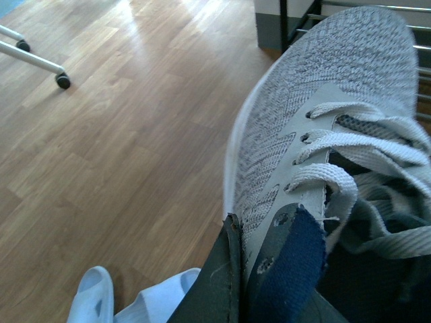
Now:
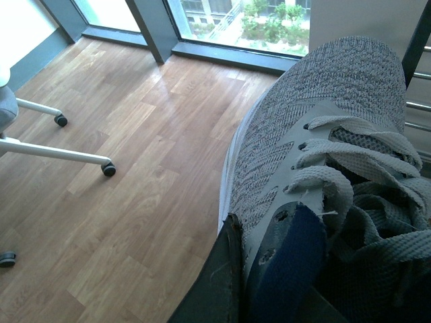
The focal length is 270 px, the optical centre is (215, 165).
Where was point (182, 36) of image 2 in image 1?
hidden
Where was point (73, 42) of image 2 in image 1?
hidden
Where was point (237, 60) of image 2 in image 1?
hidden
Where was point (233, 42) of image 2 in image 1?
hidden
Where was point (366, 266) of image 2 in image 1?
on the gripper
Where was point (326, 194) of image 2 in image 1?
on the gripper
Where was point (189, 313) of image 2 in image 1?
on the gripper
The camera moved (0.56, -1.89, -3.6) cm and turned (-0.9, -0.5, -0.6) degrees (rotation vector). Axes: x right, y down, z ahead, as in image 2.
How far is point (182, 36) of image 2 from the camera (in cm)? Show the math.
Same point in image 1: hidden, so can't triangulate
Depth: about 139.0 cm
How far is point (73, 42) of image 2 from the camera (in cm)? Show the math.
Same point in image 1: hidden, so can't triangulate
Depth: about 175.5 cm
